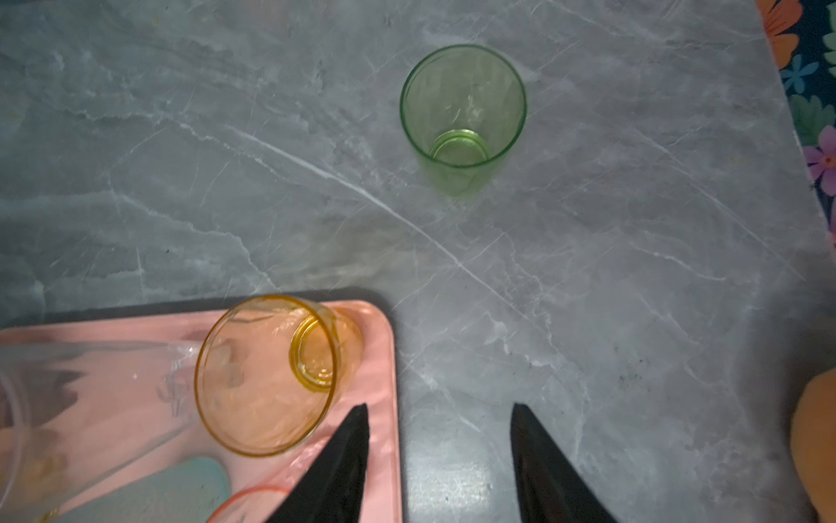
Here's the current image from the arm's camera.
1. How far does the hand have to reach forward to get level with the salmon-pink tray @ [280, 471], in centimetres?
About 8 cm
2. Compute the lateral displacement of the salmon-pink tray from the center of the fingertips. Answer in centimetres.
Left by 13 cm
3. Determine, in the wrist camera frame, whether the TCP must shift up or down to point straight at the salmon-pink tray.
Down
